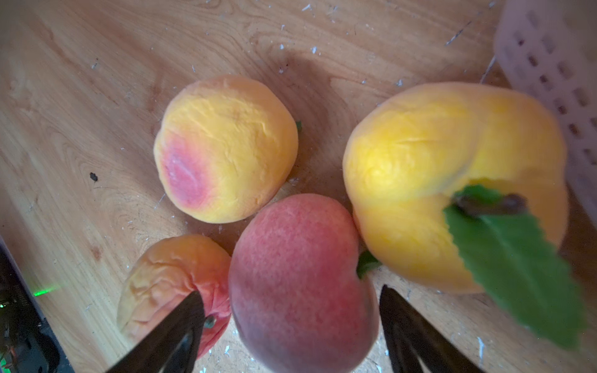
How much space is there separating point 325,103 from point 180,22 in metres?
0.17

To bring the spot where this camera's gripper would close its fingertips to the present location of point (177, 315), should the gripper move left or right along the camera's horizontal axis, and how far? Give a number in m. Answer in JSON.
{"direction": "left", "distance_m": 0.044}

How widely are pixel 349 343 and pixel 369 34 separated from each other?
0.554ft

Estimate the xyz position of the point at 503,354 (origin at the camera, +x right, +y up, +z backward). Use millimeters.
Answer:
(117, -89, -115)

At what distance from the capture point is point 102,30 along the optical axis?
236 millimetres

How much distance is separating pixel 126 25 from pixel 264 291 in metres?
0.29

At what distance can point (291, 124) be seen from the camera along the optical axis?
0.386ft

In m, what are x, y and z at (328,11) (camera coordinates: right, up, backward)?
(0.027, 0.118, -0.155)

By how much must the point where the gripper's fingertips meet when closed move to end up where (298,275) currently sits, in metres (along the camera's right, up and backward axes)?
(0.002, 0.017, 0.013)

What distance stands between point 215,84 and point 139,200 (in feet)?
0.56

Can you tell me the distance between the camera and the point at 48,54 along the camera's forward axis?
27.0 cm

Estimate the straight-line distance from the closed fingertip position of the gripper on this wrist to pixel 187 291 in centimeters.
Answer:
6.2

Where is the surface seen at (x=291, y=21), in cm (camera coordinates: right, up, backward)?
(-0.1, 11.7, -16.3)

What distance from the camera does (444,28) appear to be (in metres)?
0.13

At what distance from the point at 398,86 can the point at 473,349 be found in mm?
153

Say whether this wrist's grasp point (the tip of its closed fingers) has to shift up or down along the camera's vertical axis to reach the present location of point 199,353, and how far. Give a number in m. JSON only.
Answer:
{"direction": "down", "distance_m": 0.046}

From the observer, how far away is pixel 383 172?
0.07m

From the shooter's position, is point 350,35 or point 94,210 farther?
point 94,210

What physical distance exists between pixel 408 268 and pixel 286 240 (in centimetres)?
4.8

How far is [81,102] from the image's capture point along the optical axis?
0.800 feet

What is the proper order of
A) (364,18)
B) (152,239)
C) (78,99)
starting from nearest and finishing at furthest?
(364,18) → (152,239) → (78,99)

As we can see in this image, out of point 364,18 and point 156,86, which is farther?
point 156,86

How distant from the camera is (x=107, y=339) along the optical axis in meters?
0.22

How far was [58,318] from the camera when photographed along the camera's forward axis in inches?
9.58

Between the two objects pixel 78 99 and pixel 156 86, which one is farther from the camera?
pixel 78 99

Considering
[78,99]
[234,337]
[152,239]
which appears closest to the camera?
[234,337]

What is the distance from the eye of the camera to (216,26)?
0.611ft
